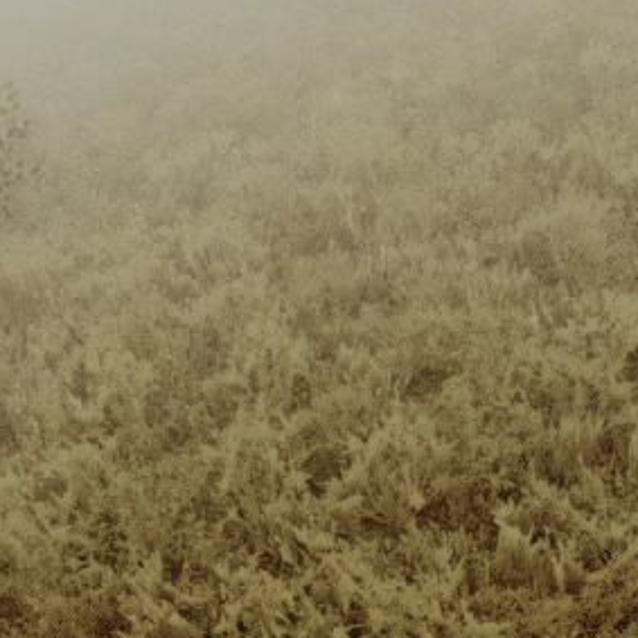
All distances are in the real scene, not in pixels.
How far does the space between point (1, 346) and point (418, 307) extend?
129 inches

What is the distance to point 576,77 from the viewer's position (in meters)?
8.17

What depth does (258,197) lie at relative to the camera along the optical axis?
23.3ft

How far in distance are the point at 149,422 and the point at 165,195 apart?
3130 millimetres

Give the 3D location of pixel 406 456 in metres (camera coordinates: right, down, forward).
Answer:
(0.42, 0.71, 3.72)

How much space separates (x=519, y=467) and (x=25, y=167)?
761cm

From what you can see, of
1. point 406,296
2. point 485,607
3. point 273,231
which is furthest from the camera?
point 273,231

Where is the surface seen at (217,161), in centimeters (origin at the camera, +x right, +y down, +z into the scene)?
(-113, -162, 793)

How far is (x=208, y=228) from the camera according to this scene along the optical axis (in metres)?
6.05

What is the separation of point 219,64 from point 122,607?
9375 mm

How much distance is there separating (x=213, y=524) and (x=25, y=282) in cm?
320

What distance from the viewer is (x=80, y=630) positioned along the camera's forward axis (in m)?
3.08

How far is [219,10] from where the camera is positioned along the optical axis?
14706 millimetres

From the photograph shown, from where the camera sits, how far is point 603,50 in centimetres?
736

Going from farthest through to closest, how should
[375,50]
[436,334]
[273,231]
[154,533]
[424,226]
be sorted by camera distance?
[375,50] → [273,231] → [424,226] → [436,334] → [154,533]

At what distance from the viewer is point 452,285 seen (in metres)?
5.17

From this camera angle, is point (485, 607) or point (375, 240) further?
point (375, 240)

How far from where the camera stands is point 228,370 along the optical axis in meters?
4.63

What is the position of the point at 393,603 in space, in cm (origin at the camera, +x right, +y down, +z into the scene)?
(30, 118, 295)

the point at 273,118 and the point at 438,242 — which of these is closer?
the point at 438,242

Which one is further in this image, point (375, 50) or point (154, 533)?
point (375, 50)

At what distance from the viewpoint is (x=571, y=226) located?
519 centimetres

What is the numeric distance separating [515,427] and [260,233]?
318 centimetres
